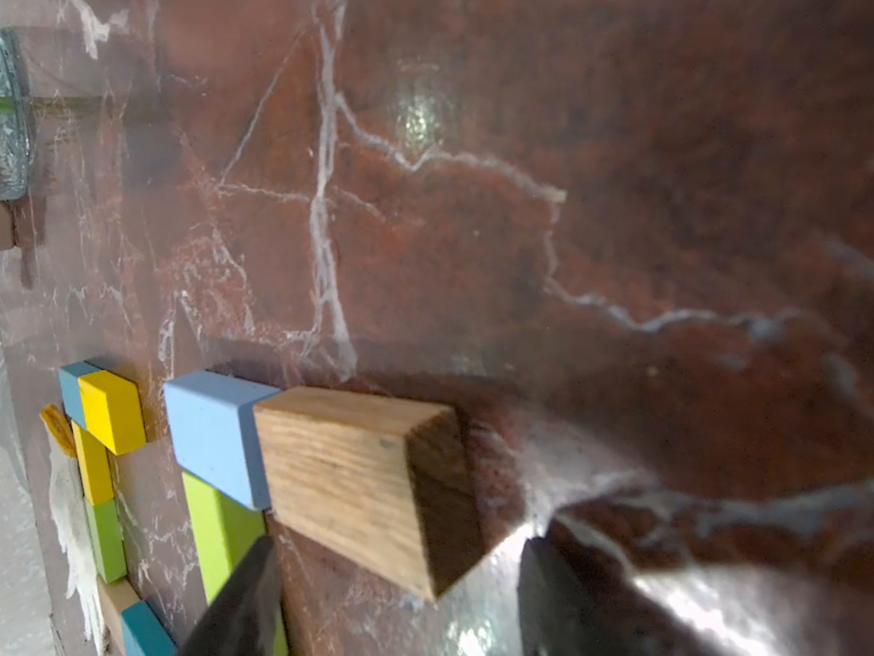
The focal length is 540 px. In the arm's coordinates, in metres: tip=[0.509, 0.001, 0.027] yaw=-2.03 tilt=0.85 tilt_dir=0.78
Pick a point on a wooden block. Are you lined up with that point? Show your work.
Wooden block: pixel (363, 483)
Spot straight below the gripper: (426, 540)
Gap right in the image ≈ -0.015 m
Gap up in the image ≈ 0.004 m
Image right, in the arm's axes = (cos(yaw), sin(yaw)) = (cos(-2.03), sin(-2.03)) = (-0.443, -0.896)
Image up, in the arm's axes = (-sin(yaw), cos(yaw)) = (0.896, -0.443)
Move = gap right × image right + gap up × image up = -0.015 × (-0.443, -0.896) + 0.004 × (0.896, -0.443) = (0.010, 0.012) m
New position = tip + move = (0.509, 0.001) + (0.010, 0.012) = (0.519, 0.013) m
Distance to move = √(0.010² + 0.012²) = 0.016 m
Lined up (within 0.02 m)? 0.016 < 0.02, so yes
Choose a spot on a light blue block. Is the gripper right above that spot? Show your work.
Light blue block: pixel (216, 436)
Spot straight below the gripper: (426, 540)
Gap right in the image ≈ -0.085 m
Gap up in the image ≈ -0.016 m, ignoring height (the point only appears above the landing spot because of the viewpoint)
Image right, in the arm's axes = (cos(yaw), sin(yaw)) = (cos(-2.03), sin(-2.03)) = (-0.443, -0.896)
Image up, in the arm's axes = (-sin(yaw), cos(yaw)) = (0.896, -0.443)
Move = gap right × image right + gap up × image up = -0.085 × (-0.443, -0.896) + (-0.016) × (0.896, -0.443) = (0.023, 0.083) m
New position = tip + move = (0.509, 0.001) + (0.023, 0.083) = (0.532, 0.084) m
Distance to move = √(0.023² + 0.083²) = 0.086 m
Lined up (within 0.02 m)? 0.086 ≥ 0.02, so no
